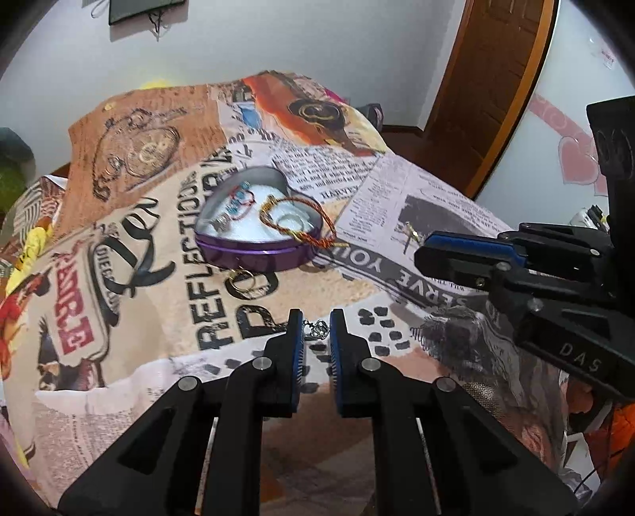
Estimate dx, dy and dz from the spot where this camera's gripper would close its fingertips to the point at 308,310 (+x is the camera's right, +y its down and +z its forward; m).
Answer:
(-0.006, 0.003, 0.036)

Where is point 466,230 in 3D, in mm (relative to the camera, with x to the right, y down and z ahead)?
(164, -28, 233)

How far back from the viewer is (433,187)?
282 millimetres

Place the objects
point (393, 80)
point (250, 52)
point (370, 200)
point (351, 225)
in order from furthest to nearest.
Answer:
point (393, 80)
point (250, 52)
point (370, 200)
point (351, 225)

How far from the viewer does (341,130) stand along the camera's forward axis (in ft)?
1.834

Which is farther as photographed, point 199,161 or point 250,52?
point 250,52

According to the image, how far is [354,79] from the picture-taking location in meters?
1.324

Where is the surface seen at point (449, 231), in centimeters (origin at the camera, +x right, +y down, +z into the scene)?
(13.7, -2.6, 22.9)

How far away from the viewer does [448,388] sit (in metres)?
0.064

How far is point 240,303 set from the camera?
15.9 cm

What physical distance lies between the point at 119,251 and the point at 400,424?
26.1 centimetres

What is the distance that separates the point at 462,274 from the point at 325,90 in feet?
2.394

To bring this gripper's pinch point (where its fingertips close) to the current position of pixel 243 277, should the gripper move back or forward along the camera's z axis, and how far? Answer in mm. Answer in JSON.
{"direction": "forward", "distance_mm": 48}

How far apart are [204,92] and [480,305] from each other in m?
0.784

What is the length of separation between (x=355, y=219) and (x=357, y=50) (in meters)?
1.571

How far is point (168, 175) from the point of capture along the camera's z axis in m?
0.348

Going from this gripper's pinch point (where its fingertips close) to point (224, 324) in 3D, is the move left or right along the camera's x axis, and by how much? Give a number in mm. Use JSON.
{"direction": "left", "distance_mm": 60}

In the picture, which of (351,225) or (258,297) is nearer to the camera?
(258,297)

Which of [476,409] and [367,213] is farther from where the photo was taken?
[367,213]

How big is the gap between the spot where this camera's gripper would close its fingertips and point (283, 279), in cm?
6.0

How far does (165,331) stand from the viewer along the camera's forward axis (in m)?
0.130

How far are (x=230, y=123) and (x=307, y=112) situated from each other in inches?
9.23

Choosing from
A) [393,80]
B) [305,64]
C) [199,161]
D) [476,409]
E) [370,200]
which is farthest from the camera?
[393,80]

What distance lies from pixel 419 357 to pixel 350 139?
534 millimetres

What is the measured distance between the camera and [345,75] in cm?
127.5

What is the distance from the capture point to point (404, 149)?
1.691 meters

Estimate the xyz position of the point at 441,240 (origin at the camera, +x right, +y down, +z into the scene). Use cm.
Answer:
(6.7, -0.8, 12.1)
